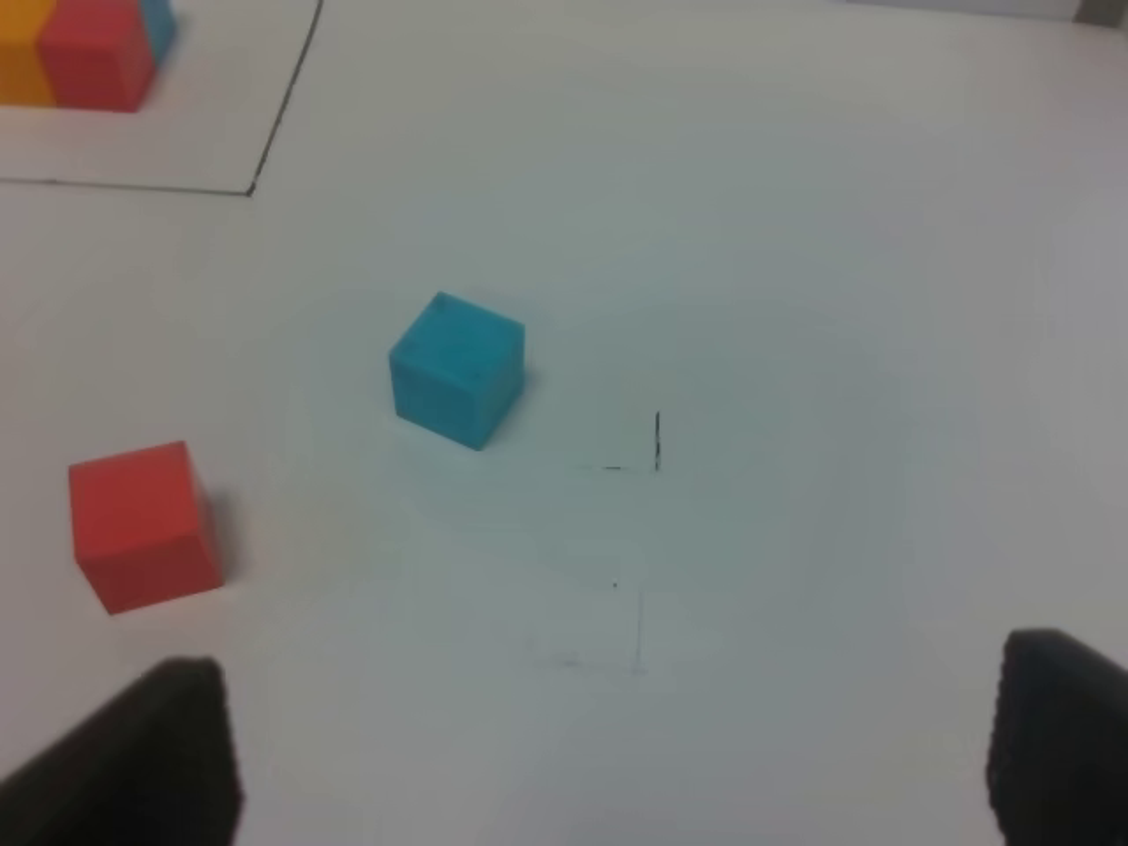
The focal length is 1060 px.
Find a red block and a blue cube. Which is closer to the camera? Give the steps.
Red block: pixel (138, 512), depth: about 36.9 cm
Blue cube: pixel (460, 356), depth: about 42.0 cm
Depths: 36.9 < 42.0
Closer: red block
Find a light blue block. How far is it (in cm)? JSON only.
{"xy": [154, 30], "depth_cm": 57.5}
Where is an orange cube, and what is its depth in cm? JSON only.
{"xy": [25, 87], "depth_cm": 54.8}
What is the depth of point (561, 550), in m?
0.411
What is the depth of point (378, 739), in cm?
36.2
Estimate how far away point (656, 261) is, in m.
0.515
